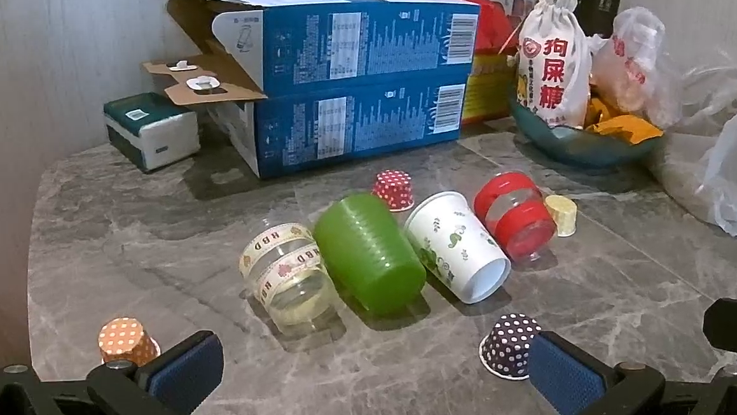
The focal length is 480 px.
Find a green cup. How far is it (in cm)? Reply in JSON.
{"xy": [369, 256], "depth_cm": 35.9}
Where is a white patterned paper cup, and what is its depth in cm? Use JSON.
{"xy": [454, 245], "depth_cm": 38.0}
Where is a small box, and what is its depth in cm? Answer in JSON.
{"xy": [153, 132], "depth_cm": 53.5}
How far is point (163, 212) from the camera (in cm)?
48.4
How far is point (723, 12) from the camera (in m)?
0.684
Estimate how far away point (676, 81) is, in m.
0.565
